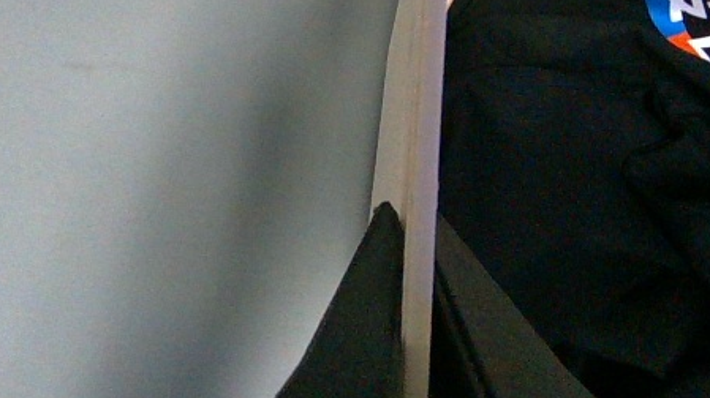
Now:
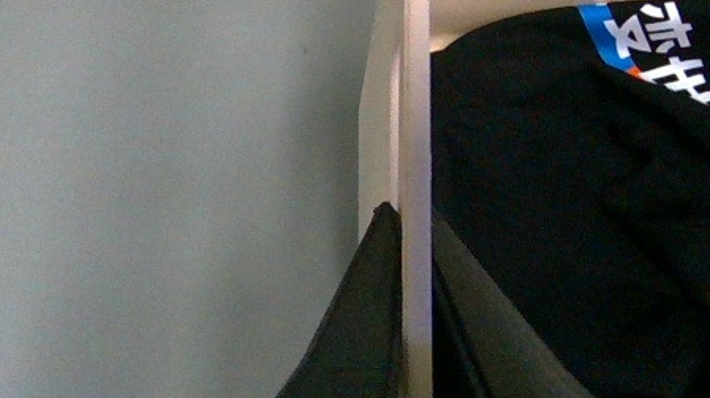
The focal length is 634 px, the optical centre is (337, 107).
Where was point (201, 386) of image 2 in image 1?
[290, 112]
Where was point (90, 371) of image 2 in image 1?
[185, 84]
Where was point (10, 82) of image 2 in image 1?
out of view
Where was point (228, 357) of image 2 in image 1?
[319, 90]
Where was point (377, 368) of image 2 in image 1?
on the gripper
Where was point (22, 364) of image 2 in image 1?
[120, 67]
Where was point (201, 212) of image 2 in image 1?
out of view
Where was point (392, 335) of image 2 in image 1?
on the gripper
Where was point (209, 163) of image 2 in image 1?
out of view
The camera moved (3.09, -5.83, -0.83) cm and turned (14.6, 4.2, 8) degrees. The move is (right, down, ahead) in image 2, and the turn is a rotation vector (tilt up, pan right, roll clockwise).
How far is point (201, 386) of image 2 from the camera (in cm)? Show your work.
In image 1: (290, 112)
Lens distortion: small
Without the rotation = (290, 112) rotated by (-14.6, -4.2, -8) degrees = (253, 288)
Parallax in y = 288 − 386 = -98 px
Pixels from centre = 288 − 107 = 181 px
Depth = (focal length × move down − pixels from centre × move ahead) / parallax = (634 × (-5.83) − 181 × (-0.83)) / (-98) = (-3696.22 − (-150.23)) / (-98) = -3545.99 / (-98) = 36.2 cm
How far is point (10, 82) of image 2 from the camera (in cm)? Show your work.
In image 1: out of view, so can't triangulate
Depth ≈ 42.3 cm
